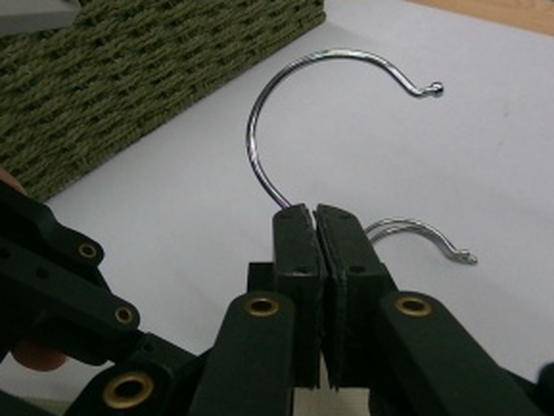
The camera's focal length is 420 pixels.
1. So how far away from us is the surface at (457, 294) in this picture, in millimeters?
About 185 mm.
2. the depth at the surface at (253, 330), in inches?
About 2.6 in.
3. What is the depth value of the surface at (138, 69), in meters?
About 0.260 m.
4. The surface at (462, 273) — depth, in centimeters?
About 19.1 cm.
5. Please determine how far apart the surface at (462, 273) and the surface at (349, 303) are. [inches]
About 5.3 in.
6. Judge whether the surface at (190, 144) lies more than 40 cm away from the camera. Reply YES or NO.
NO.
